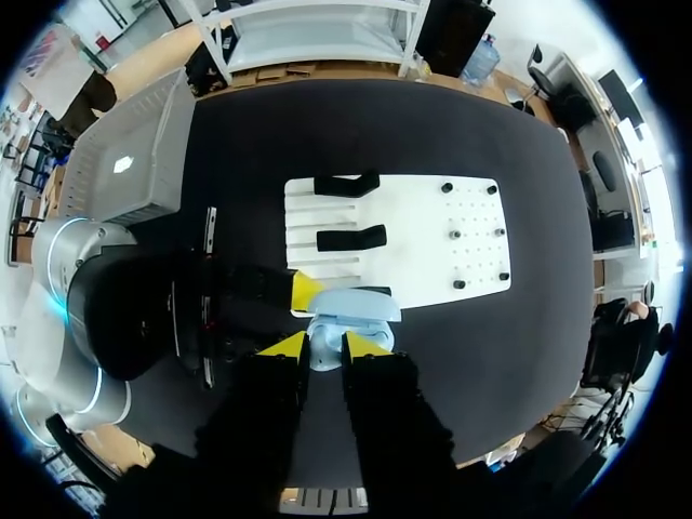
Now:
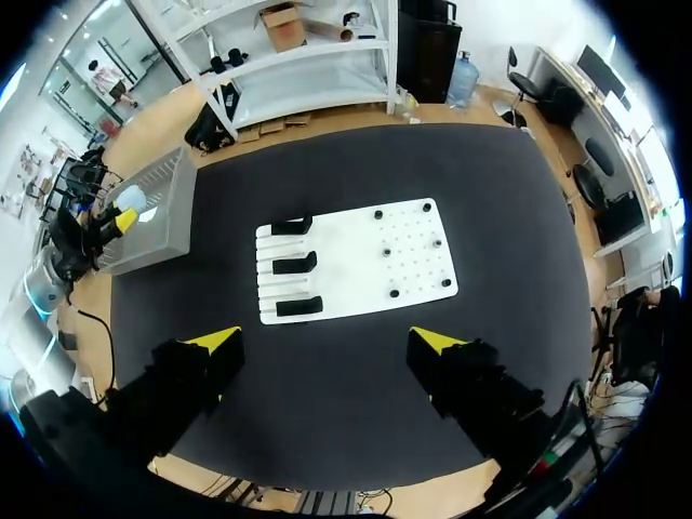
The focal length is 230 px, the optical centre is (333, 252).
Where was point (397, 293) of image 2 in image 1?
[463, 284]
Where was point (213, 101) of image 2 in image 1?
[210, 40]
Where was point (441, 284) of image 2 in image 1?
[499, 277]
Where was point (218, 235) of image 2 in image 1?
[226, 187]
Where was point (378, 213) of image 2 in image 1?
[448, 186]
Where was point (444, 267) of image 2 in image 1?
[503, 259]
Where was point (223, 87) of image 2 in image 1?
[221, 29]
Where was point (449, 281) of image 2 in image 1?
[507, 275]
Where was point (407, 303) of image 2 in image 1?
[467, 295]
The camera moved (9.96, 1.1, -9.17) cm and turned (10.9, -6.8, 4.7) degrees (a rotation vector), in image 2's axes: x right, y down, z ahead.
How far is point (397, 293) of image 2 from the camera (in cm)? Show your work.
Same point in image 1: (463, 284)
Lens distortion: too large to triangulate
Depth by eye ≈ 30.3 cm
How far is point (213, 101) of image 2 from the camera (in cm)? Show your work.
Same point in image 1: (210, 40)
Lens distortion: too large to triangulate
Depth by eye ≈ 106.4 cm
